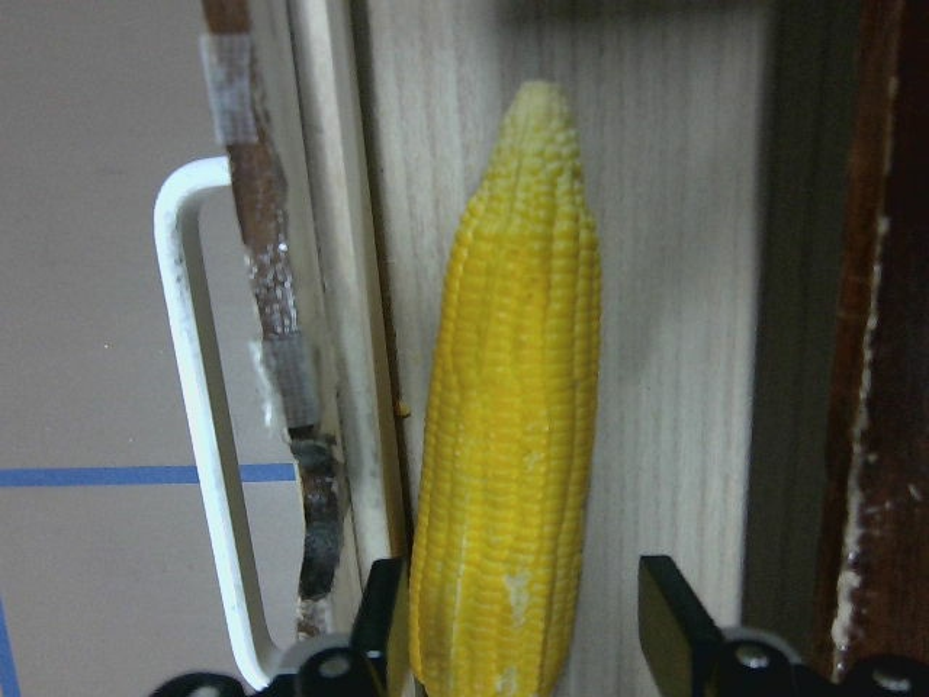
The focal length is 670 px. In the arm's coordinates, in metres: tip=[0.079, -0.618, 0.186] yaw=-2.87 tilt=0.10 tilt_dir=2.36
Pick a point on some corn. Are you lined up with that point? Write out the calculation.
Corn: at (495, 574)
Spot straight below the gripper: (509, 541)
Gap right in the picture ≈ -0.004 m
Gap up in the picture ≈ -0.010 m
Picture right, in the arm's axes = (cos(yaw), sin(yaw)) = (cos(-2.87), sin(-2.87)) = (-0.963, -0.268)
Picture up, in the arm's axes = (-sin(yaw), cos(yaw)) = (0.268, -0.963)
Move = gap right × picture right + gap up × picture up = -0.004 × (-0.963, -0.268) + (-0.010) × (0.268, -0.963) = (0.001, 0.011) m
New position = tip + move = (0.079, -0.618) + (0.001, 0.011) = (0.080, -0.607) m
Distance to move = √(0.001² + 0.011²) = 0.011 m
Lined up (within 0.02 m)? 0.011 < 0.02, so yes
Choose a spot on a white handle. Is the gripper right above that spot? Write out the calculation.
White handle: at (185, 189)
Spot straight below the gripper: (509, 541)
Gap right in the picture ≈ -0.081 m
Gap up in the picture ≈ 0.096 m
Picture right, in the arm's axes = (cos(yaw), sin(yaw)) = (cos(-2.87), sin(-2.87)) = (-0.963, -0.268)
Picture up, in the arm's axes = (-sin(yaw), cos(yaw)) = (0.268, -0.963)
Move = gap right × picture right + gap up × picture up = -0.081 × (-0.963, -0.268) + 0.096 × (0.268, -0.963) = (0.104, -0.071) m
New position = tip + move = (0.079, -0.618) + (0.104, -0.071) = (0.183, -0.689) m
Distance to move = √(0.104² + (-0.071)²) = 0.126 m
Lined up (within 0.02 m)? 0.126 ≥ 0.02, so no
